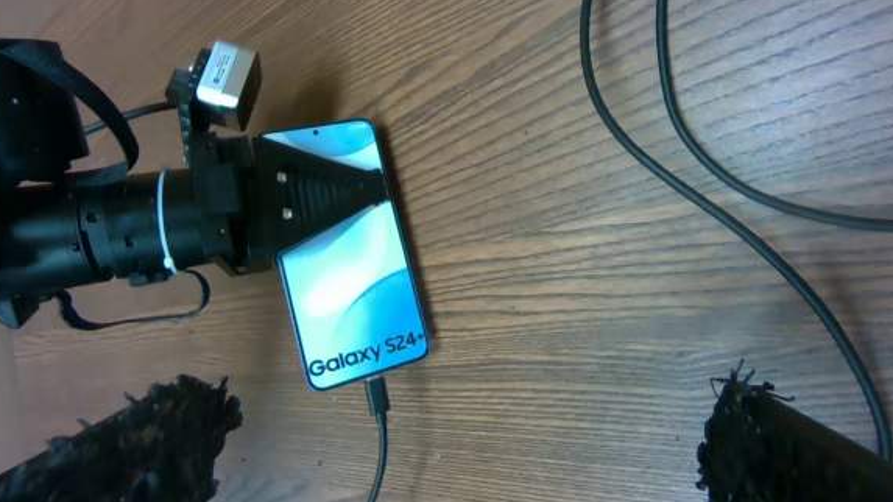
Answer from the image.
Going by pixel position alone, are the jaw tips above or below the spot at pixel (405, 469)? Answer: above
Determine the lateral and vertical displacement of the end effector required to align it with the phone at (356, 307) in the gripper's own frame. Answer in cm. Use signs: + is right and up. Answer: [-7.1, -10.5]
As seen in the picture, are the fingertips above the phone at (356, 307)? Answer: no
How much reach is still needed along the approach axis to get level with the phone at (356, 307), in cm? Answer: 18.6
